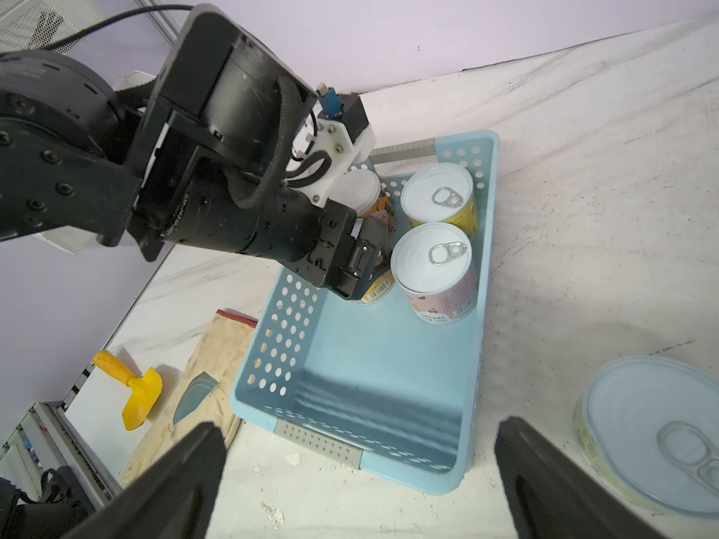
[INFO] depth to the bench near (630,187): 11.8 in
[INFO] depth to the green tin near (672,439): 6.6 in
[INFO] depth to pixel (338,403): 12.6 in
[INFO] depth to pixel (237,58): 5.6 in
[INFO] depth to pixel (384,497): 10.4 in
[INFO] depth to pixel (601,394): 7.5 in
